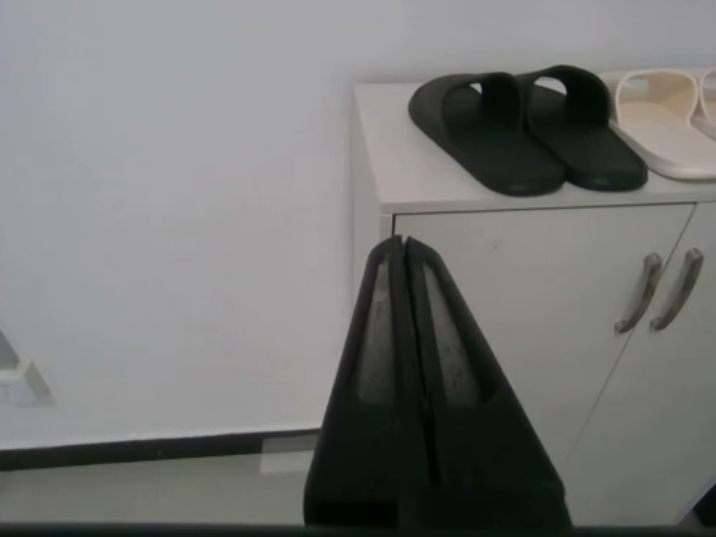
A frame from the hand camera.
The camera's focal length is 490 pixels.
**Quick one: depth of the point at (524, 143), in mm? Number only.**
344

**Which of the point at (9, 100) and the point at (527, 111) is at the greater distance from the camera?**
point at (9, 100)

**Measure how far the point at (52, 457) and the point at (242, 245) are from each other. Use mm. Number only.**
527

